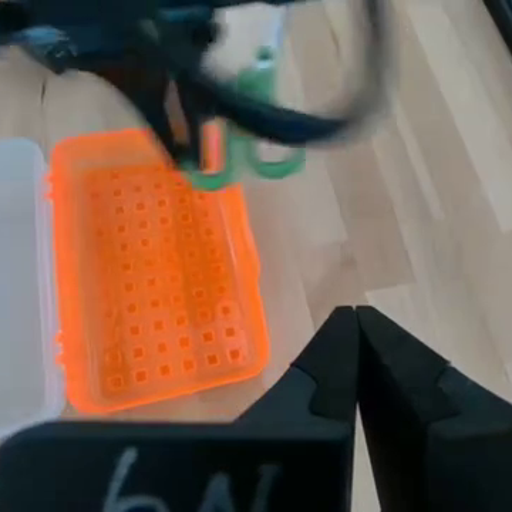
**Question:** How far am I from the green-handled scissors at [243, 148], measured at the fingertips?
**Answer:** Approximately 188 millimetres

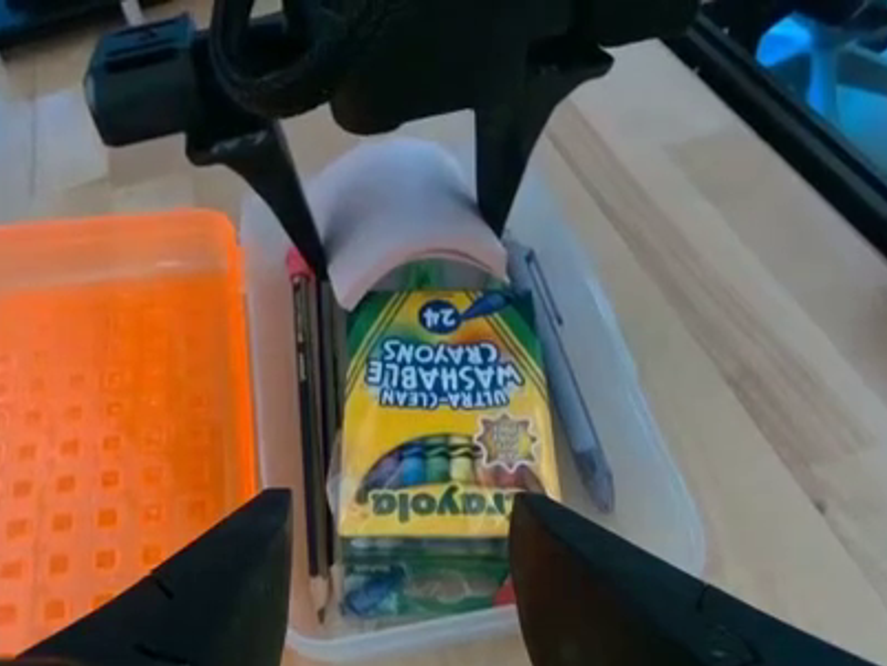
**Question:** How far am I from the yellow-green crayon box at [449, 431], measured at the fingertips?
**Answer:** Approximately 133 millimetres

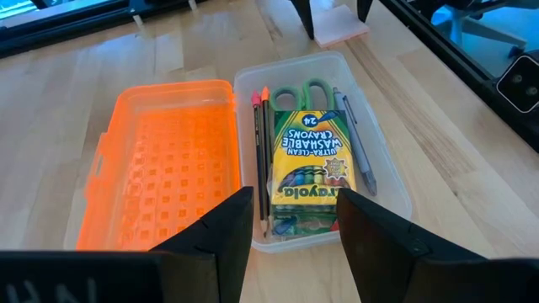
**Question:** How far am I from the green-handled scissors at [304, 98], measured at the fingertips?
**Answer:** Approximately 235 millimetres

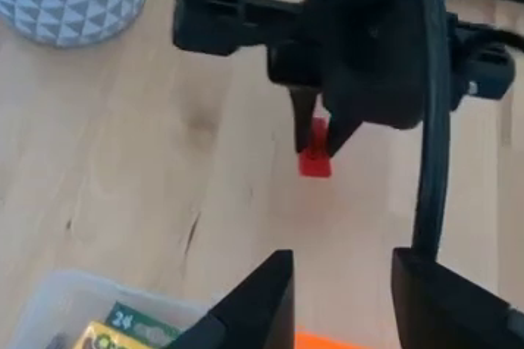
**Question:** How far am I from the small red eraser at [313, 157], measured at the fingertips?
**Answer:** Approximately 198 millimetres

